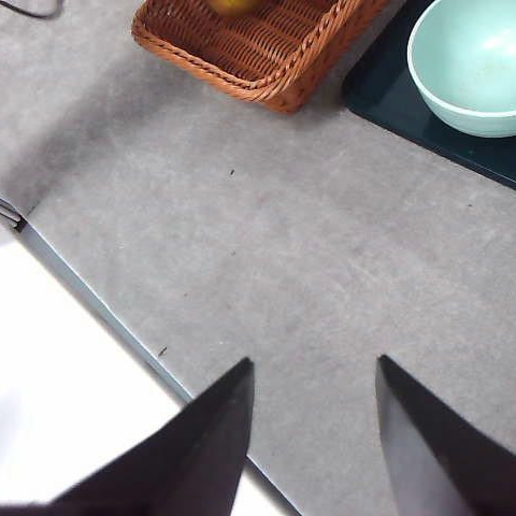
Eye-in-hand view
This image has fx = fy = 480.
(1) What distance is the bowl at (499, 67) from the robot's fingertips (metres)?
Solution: 0.32
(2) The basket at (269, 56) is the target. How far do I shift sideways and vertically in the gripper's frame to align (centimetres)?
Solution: left by 4 and up by 8
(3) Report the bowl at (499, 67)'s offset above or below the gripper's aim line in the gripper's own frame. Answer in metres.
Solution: up by 0.07
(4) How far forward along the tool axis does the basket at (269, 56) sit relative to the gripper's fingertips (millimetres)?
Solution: 370
